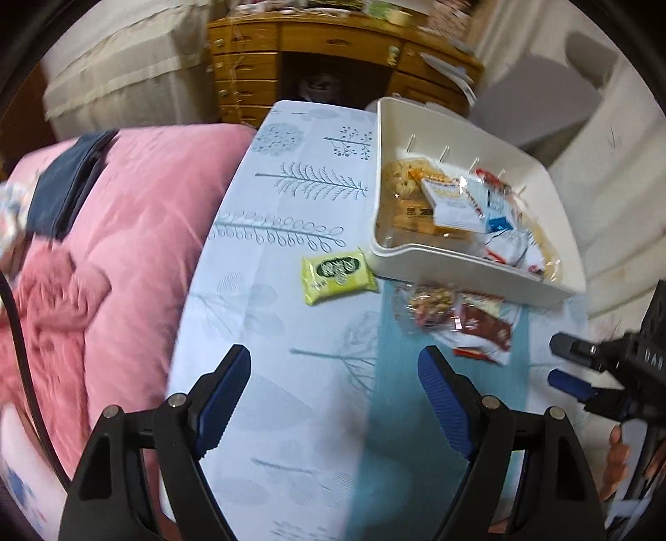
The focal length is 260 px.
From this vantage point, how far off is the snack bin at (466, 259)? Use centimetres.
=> 20.3 cm.
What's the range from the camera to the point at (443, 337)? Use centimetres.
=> 26.4 cm.
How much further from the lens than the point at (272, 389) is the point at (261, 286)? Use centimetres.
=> 3.6 cm.
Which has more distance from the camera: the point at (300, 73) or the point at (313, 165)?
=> The point at (300, 73).
